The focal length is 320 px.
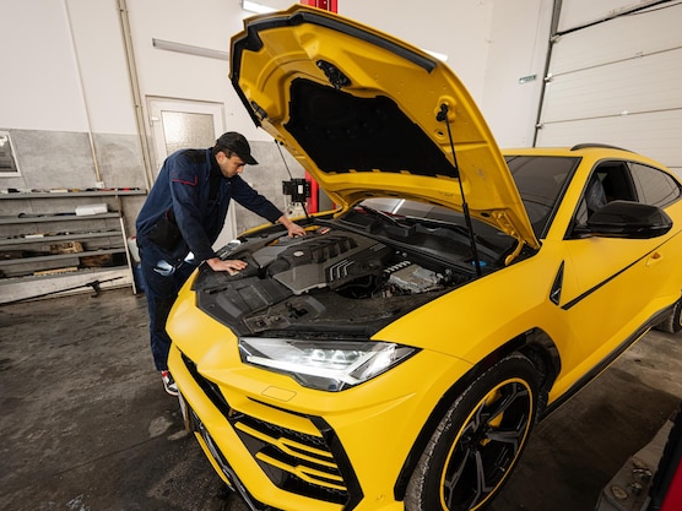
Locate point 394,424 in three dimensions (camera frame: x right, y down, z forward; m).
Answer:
(0.15, 0.46, 0.87)

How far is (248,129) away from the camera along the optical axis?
4.77 meters

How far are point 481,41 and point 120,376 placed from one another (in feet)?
27.3

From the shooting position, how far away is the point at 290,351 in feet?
3.23

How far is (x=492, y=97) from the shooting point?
6.76m

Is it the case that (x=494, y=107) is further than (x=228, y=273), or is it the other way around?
(x=494, y=107)

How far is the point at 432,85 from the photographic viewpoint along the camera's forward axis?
36.0 inches

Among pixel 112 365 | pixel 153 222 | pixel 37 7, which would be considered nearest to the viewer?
pixel 153 222

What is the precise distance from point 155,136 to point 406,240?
4.09 m

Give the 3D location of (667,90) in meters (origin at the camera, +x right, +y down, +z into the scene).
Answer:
(4.48, -2.27, 4.37)

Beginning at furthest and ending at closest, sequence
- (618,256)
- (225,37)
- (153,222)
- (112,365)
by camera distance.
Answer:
(225,37)
(112,365)
(153,222)
(618,256)

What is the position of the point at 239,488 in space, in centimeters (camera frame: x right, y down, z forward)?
(-32, 74, 101)

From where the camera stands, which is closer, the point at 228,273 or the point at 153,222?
the point at 228,273

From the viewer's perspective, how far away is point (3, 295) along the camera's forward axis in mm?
3612

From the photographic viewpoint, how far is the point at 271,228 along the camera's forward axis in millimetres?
2270

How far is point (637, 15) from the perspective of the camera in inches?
178

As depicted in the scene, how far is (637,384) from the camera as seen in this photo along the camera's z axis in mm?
2104

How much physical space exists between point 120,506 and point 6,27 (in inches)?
183

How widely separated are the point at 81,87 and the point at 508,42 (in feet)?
23.7

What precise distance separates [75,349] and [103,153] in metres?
2.52

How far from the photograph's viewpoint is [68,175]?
3767mm

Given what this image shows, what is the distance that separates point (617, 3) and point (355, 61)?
20.7 ft

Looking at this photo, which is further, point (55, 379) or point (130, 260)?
point (130, 260)
